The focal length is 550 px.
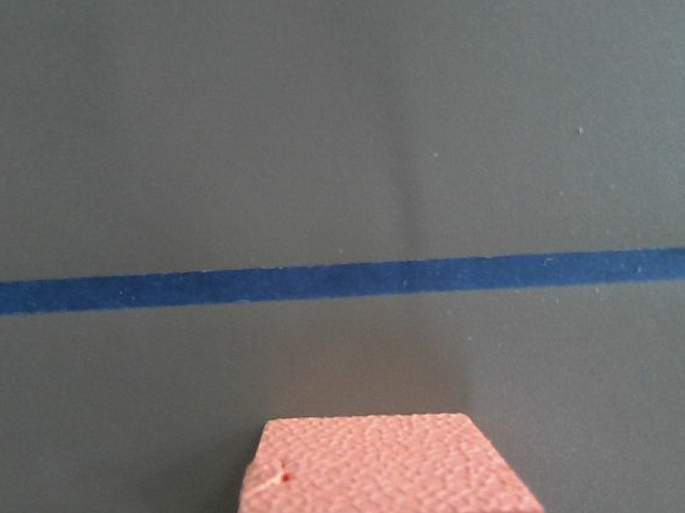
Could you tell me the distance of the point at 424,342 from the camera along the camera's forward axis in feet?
0.541

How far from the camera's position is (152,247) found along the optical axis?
0.161m

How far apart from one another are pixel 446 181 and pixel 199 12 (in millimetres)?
88

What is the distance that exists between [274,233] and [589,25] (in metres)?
0.112

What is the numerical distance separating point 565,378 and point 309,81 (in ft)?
0.385

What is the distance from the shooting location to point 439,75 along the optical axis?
16.3 cm

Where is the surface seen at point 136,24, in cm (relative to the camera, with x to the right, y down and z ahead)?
(-6.0, -6.8, 16.0)

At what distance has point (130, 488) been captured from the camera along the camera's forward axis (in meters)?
0.163

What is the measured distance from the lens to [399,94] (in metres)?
0.163

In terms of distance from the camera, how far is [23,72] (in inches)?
6.27

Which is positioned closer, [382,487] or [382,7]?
[382,487]

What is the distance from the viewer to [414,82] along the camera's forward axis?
0.163 meters

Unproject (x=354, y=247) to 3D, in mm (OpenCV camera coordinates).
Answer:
(4, -3, 164)

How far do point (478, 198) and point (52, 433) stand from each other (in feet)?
0.474

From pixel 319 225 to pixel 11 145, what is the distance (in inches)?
3.67

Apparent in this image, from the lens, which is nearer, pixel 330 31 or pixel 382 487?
pixel 382 487

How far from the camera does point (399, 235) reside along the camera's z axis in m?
0.164

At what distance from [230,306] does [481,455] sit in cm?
8.0

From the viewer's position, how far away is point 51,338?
0.161 meters

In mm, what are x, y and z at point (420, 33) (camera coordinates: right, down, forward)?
(23, -66, 163)

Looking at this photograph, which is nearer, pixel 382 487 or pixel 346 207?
pixel 382 487
